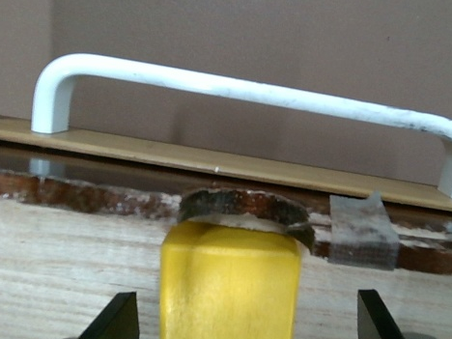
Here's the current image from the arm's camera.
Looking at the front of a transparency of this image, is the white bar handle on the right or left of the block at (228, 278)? left
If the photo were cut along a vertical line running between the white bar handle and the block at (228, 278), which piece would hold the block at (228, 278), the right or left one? right
